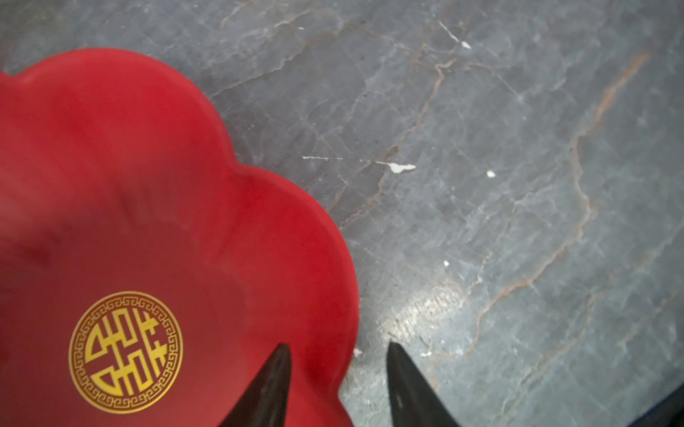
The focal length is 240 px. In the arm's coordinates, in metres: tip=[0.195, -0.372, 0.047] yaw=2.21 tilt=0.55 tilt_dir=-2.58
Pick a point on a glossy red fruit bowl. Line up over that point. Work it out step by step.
Glossy red fruit bowl: pixel (148, 166)
Where the gripper would land: (338, 355)
Offset right in the picture ≈ -0.094 m
Offset up in the picture ≈ 0.076 m
Picture right, in the arm's axes = (cos(yaw), sin(yaw)) = (cos(2.21), sin(2.21)) = (-0.597, 0.803)
Picture up, in the arm's axes = (-sin(yaw), cos(yaw)) = (-0.803, -0.597)
Move = offset right × picture right + offset up × picture up = -0.094 × (-0.597, 0.803) + 0.076 × (-0.803, -0.597) = (-0.005, -0.121) m
Target = tip + move = (0.195, -0.372) + (-0.005, -0.121) = (0.190, -0.493) m
Distance to move = √((-0.005)² + (-0.121)²) = 0.121 m
Lined up before moving (within 0.02 m)? 0.121 ≥ 0.02, so no
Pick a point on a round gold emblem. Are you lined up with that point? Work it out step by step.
Round gold emblem: pixel (125, 351)
Where the gripper would land: (338, 355)
Offset right in the picture ≈ -0.112 m
Offset up in the picture ≈ -0.014 m
Picture right, in the arm's axes = (cos(yaw), sin(yaw)) = (cos(2.21), sin(2.21)) = (-0.597, 0.803)
Picture up, in the arm's axes = (-sin(yaw), cos(yaw)) = (-0.803, -0.597)
Move = offset right × picture right + offset up × picture up = -0.112 × (-0.597, 0.803) + (-0.014) × (-0.803, -0.597) = (0.078, -0.082) m
Target = tip + move = (0.195, -0.372) + (0.078, -0.082) = (0.273, -0.454) m
Distance to move = √(0.078² + (-0.082)²) = 0.113 m
Lined up (within 0.02 m)? 0.113 ≥ 0.02, so no
